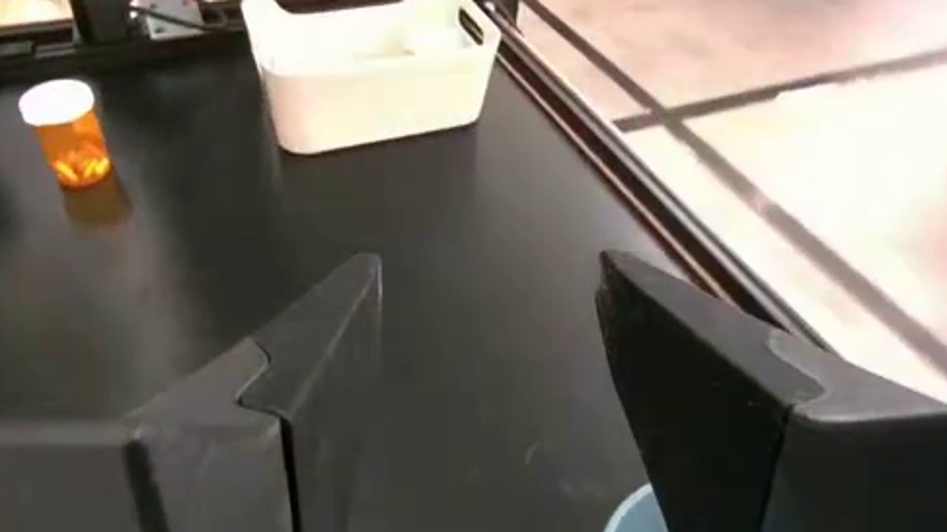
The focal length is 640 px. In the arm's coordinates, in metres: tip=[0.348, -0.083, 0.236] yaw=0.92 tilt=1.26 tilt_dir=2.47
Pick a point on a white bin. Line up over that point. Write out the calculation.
White bin: pixel (375, 73)
Going straight down, the gripper lands: below the image
Gap right in the image: about -0.052 m
Gap up in the image: about 0.352 m
Image right, in the arm's axes = (cos(yaw), sin(yaw)) = (cos(0.92), sin(0.92)) = (0.606, 0.796)
Image up, in the arm's axes = (-sin(yaw), cos(yaw)) = (-0.796, 0.606)
Move = gap right * image right + gap up * image up = -0.052 * (0.606, 0.796) + 0.352 * (-0.796, 0.606) = (-0.312, 0.172) m
Target = tip + move = (0.348, -0.083) + (-0.312, 0.172) = (0.036, 0.089) m
Distance to move = sqrt((-0.312)^2 + 0.172^2) = 0.356 m
Lined up already (within 0.02 m)? 0.356 >= 0.02, so no
